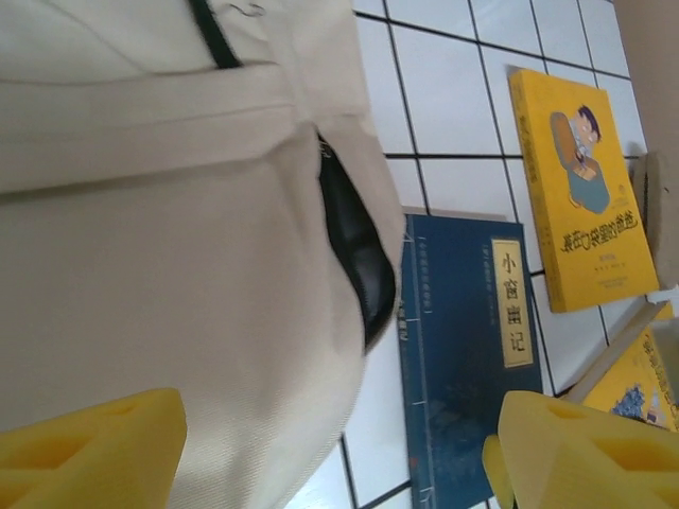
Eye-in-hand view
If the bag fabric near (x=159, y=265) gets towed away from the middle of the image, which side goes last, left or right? Right
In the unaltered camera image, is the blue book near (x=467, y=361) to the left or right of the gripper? Right
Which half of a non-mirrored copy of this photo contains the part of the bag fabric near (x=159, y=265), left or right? Left
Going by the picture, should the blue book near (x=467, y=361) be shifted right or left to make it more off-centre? Right
